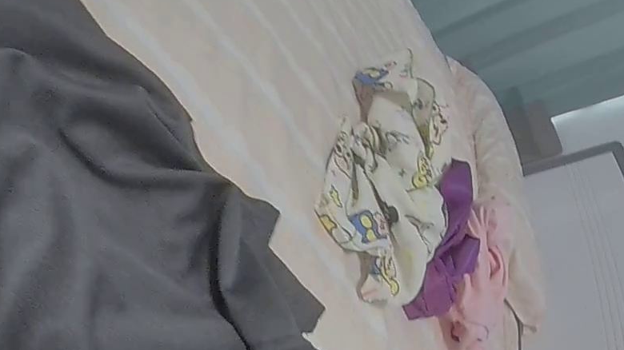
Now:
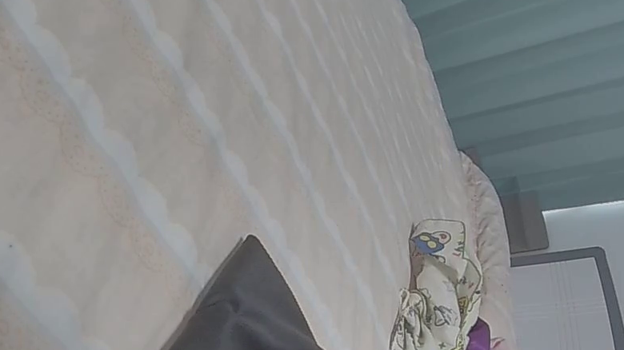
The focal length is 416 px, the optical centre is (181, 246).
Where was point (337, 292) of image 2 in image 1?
[208, 66]
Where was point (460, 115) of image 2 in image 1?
[444, 27]
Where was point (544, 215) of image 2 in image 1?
[553, 121]
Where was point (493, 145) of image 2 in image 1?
[486, 54]
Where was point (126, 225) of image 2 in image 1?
out of view
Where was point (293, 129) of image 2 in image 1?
out of view
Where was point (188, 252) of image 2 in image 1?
out of view
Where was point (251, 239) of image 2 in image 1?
out of view
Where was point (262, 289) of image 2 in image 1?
out of view
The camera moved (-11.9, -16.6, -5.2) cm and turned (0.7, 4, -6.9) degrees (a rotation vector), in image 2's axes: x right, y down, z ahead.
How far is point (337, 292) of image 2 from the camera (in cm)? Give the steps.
Same point in image 1: (208, 66)
Lens distortion: too large to triangulate
Depth by eye ≈ 34.4 cm
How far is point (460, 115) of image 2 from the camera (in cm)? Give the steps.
Same point in image 1: (444, 27)
Lens distortion: too large to triangulate
Depth by eye ≈ 138.9 cm
